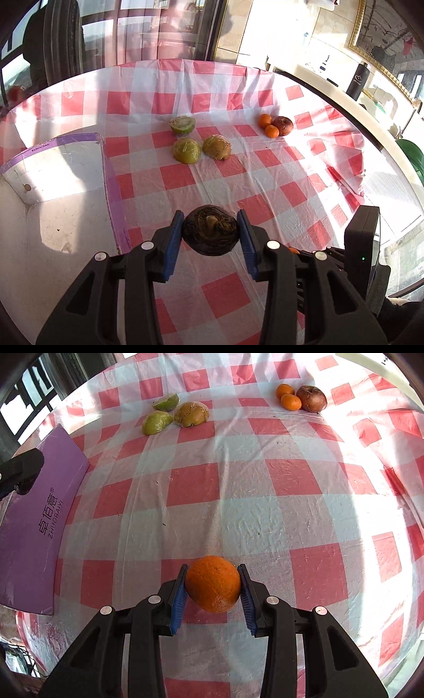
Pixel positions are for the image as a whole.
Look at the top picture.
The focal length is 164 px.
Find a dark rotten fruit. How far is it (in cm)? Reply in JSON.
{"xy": [210, 230], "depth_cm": 10.3}
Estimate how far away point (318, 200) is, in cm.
33.3
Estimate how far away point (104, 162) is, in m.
0.148
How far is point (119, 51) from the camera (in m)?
0.394
